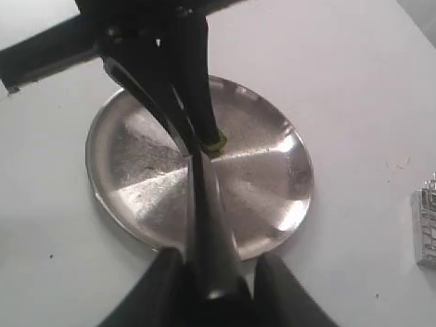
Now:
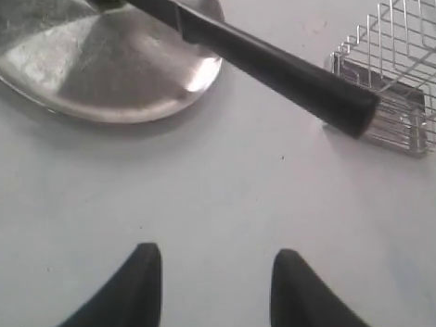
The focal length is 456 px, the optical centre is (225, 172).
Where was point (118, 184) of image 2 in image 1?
hidden
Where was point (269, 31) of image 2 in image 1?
[353, 169]
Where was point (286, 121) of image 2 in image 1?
[377, 257]
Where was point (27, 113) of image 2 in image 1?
[139, 253]
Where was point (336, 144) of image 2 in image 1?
[432, 280]
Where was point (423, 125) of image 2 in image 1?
out of view
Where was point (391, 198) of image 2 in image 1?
out of view
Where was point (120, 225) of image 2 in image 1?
out of view
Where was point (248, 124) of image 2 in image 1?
[338, 260]
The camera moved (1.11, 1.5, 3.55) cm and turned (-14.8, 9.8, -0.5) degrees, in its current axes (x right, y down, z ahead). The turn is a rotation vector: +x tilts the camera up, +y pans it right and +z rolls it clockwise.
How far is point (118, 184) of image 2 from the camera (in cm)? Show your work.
Match in image 1: hidden, so can't triangulate
Depth by eye ≈ 41.1 cm
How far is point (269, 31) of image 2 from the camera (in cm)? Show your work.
Match in image 1: (353, 169)
Lens distortion: small
Corrected for the turn = (353, 169) rotated by (14.8, -9.8, 0.5) degrees = (275, 51)
Disparity in y = 51 − 31 = 20 px
Pixels from centre = 51 − 172 = -121 px
Depth = (focal length × move down − pixels from centre × move ahead) / disparity = (456 × 1.5 − (-121) × 3.55) / 20 = (684 − (-429.55)) / 20 = 1113.55 / 20 = 55.7 cm
